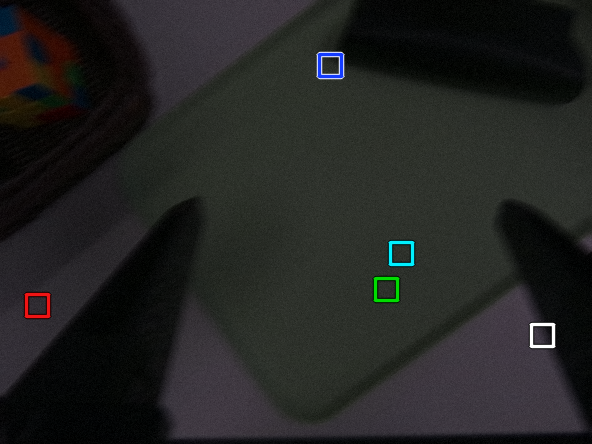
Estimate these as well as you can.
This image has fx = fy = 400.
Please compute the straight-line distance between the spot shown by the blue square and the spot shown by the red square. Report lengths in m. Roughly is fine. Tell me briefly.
Roughly 0.32 m in a straight line.
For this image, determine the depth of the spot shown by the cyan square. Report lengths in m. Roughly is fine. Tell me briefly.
It's about 0.31 m away.
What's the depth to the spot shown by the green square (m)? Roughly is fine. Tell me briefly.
I'd estimate 0.31 m.
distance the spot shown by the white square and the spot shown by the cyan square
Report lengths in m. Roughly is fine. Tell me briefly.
Close to 0.13 m.
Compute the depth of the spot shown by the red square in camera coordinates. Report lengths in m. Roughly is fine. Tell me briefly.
Roughly 0.35 m from the viewpoint.
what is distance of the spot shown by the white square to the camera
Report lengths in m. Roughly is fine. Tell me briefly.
Roughly 0.29 m.
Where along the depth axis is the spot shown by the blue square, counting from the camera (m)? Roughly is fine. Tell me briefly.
The depth is 0.32 m.
